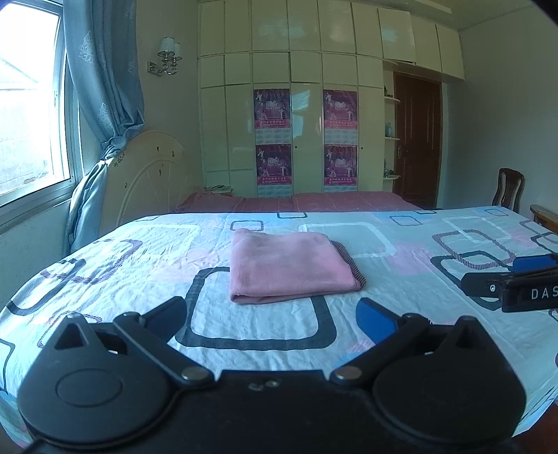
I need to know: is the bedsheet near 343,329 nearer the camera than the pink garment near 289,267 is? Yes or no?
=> yes
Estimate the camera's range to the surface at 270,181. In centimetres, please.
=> 284 cm
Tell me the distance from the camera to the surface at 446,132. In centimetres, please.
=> 298 cm
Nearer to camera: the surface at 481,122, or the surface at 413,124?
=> the surface at 481,122
